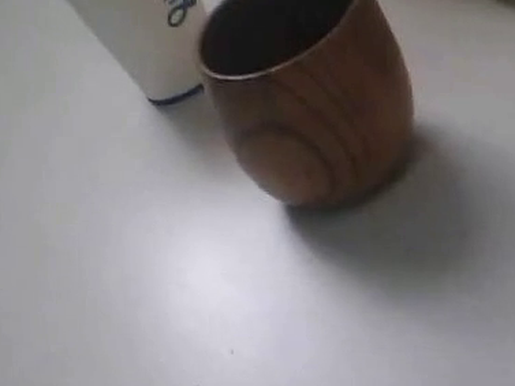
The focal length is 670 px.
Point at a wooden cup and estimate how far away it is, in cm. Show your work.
Position in the image: (305, 92)
Edges: (223, 127), (401, 51)
Size in the image = √((401 − 223)² + (127 − 51)²) = 194 px
Physical size ≈ 7.1 cm
Distance = focal length × physical size ÷ size in the image = 670 × 7.1 ÷ 194 = 24.5 cm
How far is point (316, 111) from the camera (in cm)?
23.2
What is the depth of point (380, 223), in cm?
27.0
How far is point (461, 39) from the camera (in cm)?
31.1
